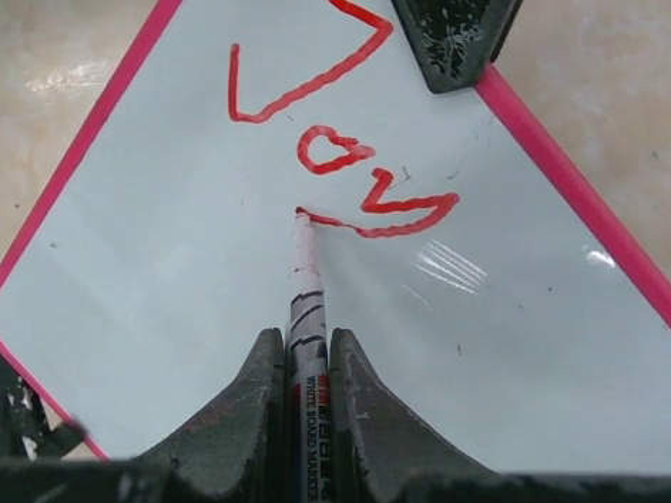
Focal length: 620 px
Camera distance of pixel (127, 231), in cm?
22.6 cm
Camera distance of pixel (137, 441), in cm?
29.2 cm
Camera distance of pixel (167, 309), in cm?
23.8 cm
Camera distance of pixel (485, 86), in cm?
15.0 cm
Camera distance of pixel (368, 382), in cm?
10.5 cm
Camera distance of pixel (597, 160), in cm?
37.9 cm
